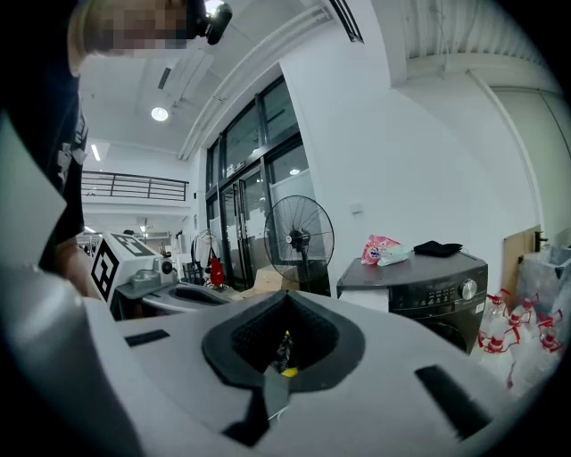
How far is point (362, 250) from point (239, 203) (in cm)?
228.1

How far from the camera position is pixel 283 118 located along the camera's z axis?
6.784 ft

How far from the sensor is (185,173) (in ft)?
12.74

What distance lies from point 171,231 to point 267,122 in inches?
183.19

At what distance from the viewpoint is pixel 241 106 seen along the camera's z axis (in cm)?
264.7

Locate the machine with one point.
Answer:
(433,287)

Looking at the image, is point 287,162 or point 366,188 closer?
point 366,188

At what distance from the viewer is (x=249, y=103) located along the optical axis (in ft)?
8.48

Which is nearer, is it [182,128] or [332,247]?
[332,247]

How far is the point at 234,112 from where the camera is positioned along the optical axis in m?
2.78

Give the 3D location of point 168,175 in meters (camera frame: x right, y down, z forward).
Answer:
(-3.930, -1.669, 3.441)

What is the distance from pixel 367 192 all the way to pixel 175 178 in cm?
530.3

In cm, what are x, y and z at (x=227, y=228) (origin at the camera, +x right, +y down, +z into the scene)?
(-138.2, 5.1, 294.6)

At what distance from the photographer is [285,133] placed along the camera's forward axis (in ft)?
6.13

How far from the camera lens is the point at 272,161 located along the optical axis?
2.20 m

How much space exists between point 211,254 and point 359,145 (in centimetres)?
325.1

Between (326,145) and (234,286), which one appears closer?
(326,145)

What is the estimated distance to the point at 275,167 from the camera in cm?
217.1
